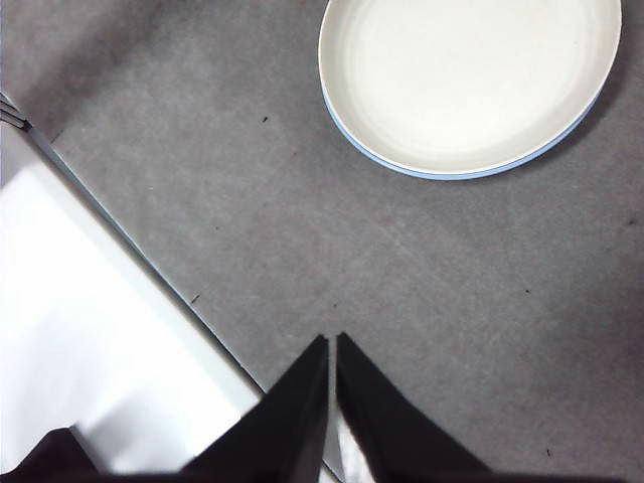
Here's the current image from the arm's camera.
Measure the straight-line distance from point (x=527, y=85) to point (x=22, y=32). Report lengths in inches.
19.6 inches

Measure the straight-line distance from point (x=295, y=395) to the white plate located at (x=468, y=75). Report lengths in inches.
12.2 inches

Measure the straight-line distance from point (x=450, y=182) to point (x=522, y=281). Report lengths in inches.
3.3 inches

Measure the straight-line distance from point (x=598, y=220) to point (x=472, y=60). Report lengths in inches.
5.7 inches

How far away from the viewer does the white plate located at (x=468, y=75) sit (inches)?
13.2 inches

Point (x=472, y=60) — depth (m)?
0.337 metres

